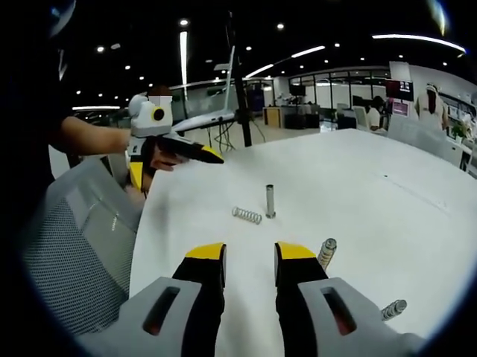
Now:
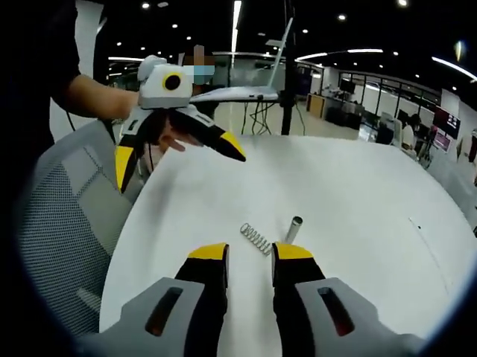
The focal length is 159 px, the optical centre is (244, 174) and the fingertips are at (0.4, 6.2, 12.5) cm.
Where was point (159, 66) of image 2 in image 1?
[146, 103]
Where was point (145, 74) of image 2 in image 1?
[136, 110]
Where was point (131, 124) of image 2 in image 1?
[133, 148]
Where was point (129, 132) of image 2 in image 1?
[134, 153]
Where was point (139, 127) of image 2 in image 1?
[141, 149]
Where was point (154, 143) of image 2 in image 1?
[150, 166]
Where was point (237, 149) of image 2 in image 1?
[216, 156]
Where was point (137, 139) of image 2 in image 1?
[142, 158]
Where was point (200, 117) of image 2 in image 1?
[182, 139]
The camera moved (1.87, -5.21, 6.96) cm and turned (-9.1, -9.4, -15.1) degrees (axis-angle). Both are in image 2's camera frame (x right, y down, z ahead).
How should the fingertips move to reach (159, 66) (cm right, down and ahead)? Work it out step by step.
Match in image 1: (146, 103)
Lens distortion: too large to triangulate
Depth by eye ≈ 14.7 cm
Right of the camera ≈ -11.1 cm
Down from the camera ≈ -14.1 cm
From the fingertips = (right, down, depth) - fingertips = (-11.1, -14.1, 14.7) - (0.4, 6.2, 12.5) = (-11.5, -20.3, 2.2) cm
Between the fingers? no
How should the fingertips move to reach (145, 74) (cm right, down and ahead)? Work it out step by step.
Match in image 1: (136, 110)
Lens distortion: too large to triangulate
Depth by eye ≈ 15.0 cm
Right of the camera ≈ -13.4 cm
Down from the camera ≈ -13.6 cm
From the fingertips = (right, down, depth) - fingertips = (-13.4, -13.6, 15.0) - (0.4, 6.2, 12.5) = (-13.8, -19.8, 2.5) cm
Between the fingers? no
